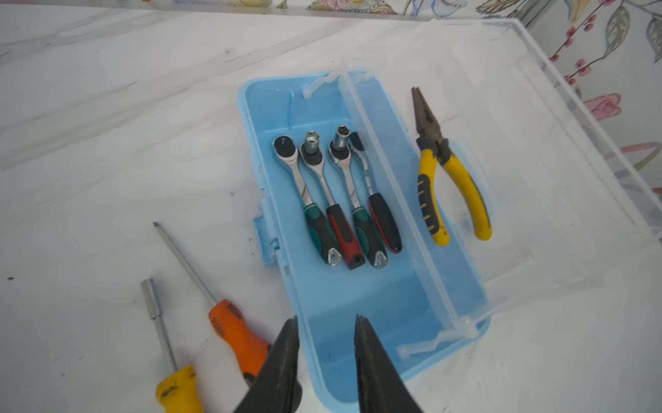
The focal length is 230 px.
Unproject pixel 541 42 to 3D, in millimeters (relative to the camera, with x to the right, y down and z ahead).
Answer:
(492, -340, 533)

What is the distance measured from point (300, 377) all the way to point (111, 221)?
0.225 m

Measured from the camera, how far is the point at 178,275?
8.60 inches

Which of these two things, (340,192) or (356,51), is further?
(356,51)

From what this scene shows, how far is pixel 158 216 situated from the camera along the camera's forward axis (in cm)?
23.3

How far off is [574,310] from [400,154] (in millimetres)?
295

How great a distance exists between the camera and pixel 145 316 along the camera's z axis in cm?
20.3

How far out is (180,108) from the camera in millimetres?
280

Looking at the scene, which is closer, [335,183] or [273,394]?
[273,394]

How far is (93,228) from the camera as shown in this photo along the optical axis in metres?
0.218

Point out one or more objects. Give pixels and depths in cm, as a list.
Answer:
- bench (107, 143): 24.8 cm
- orange-handled screwdriver (233, 329): 19.5 cm

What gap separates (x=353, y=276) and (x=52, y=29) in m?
0.455

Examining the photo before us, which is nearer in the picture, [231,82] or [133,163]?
[133,163]

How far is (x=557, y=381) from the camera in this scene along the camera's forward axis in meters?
0.256

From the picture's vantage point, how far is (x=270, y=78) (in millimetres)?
231

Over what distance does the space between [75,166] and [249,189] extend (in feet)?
0.558

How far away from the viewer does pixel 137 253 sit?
0.714ft

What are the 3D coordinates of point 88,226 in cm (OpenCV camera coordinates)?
(-22.4, 2.3, 21.7)
